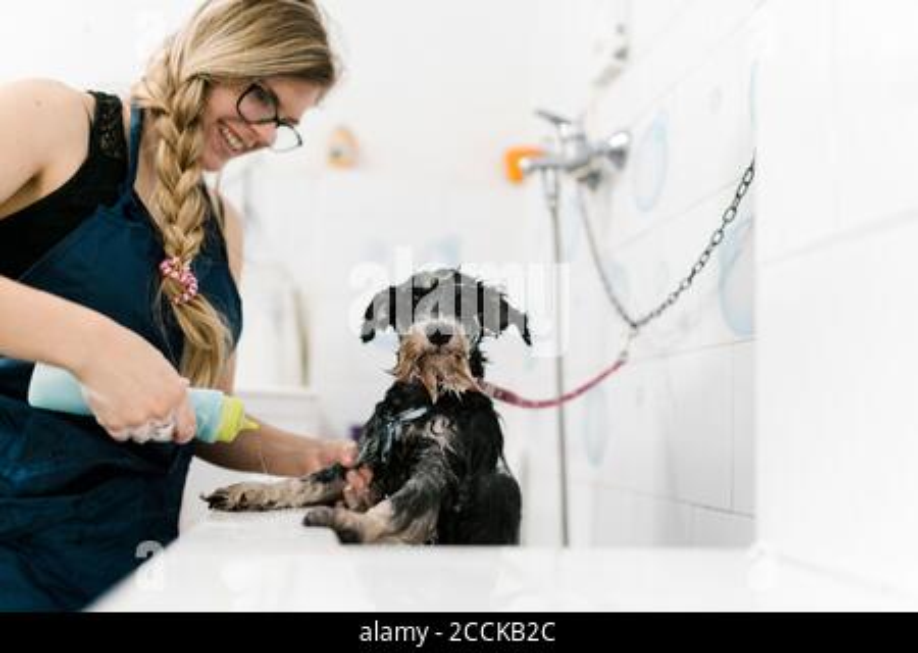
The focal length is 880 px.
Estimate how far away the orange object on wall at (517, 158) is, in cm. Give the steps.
Endpoints: (503, 154), (543, 154)
Physical span: about 4.4 cm
Span in pixels = 543 - 503 = 40 px
Distance = focal length * physical span / span in pixels = 880 * 4.4 / 40 = 96.8 cm
